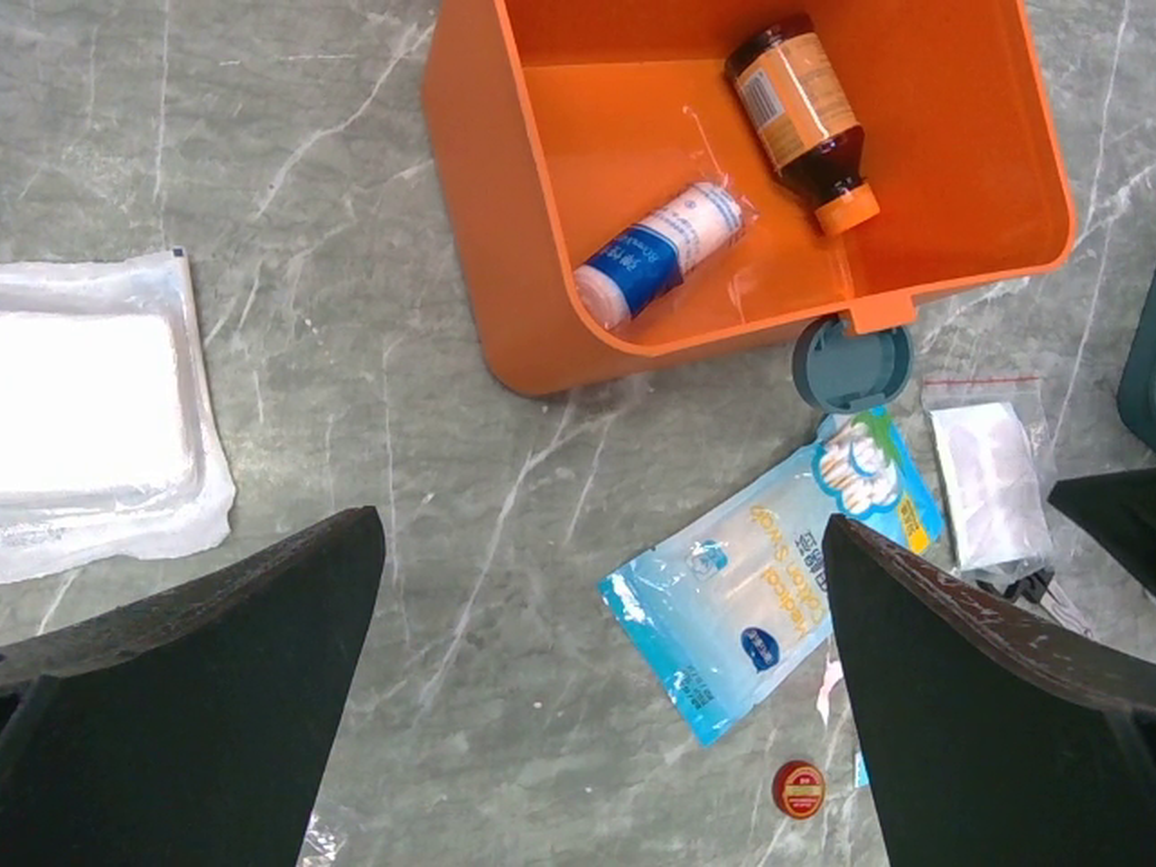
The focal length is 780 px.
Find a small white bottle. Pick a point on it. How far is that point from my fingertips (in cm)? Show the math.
Where the fingertips would meet: pixel (599, 530), depth ≈ 14.9 cm
Small white bottle: pixel (694, 224), depth ≈ 34.0 cm
Forward = object depth - fingertip depth = 34.0 - 14.9 = 19.1 cm
Right of the fingertips ≈ 3.3 cm
Down from the fingertips ≈ -11.0 cm
Distance = sqrt(forward^2 + right^2 + down^2) = sqrt(19.1^2 + 3.3^2 + (-11.0)^2) = 22.3 cm
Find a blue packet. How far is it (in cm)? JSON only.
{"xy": [716, 596], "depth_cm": 35.7}
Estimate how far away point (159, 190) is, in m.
0.289
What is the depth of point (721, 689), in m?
0.359
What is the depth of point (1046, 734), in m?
0.070
